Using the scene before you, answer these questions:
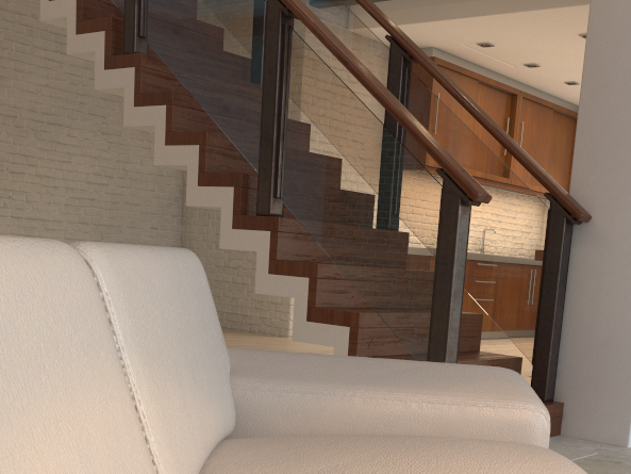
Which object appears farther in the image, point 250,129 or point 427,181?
point 250,129

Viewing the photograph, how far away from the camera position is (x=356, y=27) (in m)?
5.28

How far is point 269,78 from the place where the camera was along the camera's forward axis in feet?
14.3

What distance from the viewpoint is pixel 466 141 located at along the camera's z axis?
15.6 feet

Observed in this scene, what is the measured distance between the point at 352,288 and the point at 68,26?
224 centimetres

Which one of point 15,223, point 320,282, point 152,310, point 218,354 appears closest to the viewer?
point 152,310

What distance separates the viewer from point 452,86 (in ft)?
15.7

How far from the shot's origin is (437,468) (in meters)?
1.45

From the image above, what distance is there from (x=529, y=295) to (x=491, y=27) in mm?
4536

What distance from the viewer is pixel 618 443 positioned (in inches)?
163

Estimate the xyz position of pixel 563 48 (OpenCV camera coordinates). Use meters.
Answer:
(2.29, -1.70, 8.96)

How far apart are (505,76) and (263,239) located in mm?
6723

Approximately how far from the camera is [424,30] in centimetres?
882

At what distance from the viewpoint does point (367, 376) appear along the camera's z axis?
2.08 m

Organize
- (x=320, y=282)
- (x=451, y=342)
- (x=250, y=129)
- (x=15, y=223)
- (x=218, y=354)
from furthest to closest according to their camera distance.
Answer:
(x=15, y=223)
(x=250, y=129)
(x=320, y=282)
(x=451, y=342)
(x=218, y=354)

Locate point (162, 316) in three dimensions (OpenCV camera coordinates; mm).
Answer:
(-234, 123, 1446)

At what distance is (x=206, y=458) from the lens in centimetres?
152

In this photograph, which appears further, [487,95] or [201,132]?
[487,95]

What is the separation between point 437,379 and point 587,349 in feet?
7.94

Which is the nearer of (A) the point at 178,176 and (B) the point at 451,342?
(B) the point at 451,342

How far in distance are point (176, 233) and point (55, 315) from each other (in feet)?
28.8

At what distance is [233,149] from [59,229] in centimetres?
436

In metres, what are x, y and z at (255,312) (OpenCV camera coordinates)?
(-0.57, 0.72, 8.95)
